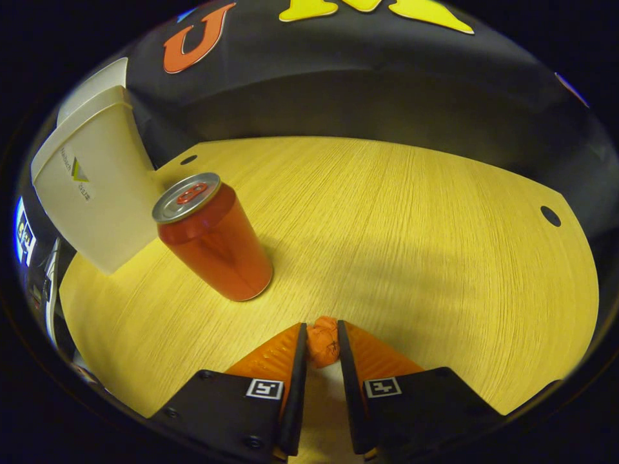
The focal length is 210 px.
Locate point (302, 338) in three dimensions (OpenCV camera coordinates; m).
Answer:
(-0.005, 0.074, 0.113)

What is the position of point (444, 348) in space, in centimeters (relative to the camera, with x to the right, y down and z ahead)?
(10.9, 10.9, 11.7)

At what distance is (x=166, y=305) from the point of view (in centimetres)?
17.9

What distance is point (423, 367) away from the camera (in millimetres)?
111

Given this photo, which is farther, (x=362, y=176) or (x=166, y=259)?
(x=362, y=176)

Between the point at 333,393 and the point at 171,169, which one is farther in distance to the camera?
the point at 171,169

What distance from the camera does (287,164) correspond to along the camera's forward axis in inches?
13.93

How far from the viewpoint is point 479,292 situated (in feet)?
0.47

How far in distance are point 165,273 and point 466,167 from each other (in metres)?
0.54

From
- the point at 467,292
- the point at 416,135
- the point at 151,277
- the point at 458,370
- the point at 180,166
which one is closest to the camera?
the point at 458,370

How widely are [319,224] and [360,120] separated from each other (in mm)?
297

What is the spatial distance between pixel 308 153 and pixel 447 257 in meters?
0.32

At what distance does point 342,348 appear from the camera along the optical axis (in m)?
0.10

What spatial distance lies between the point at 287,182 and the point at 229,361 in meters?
0.28

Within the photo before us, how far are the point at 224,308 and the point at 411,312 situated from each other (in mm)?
169

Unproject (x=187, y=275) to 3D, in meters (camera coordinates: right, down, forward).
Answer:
(-0.142, 0.055, 0.206)

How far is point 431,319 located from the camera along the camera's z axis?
14.0 cm

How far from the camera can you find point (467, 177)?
10.91 inches

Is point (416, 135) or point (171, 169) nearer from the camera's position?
point (416, 135)

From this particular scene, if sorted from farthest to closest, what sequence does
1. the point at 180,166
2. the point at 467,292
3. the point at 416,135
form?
1. the point at 180,166
2. the point at 416,135
3. the point at 467,292

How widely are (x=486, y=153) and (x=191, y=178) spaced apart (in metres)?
0.50

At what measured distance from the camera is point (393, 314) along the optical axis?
151mm

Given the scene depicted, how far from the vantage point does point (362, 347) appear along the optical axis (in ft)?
0.32
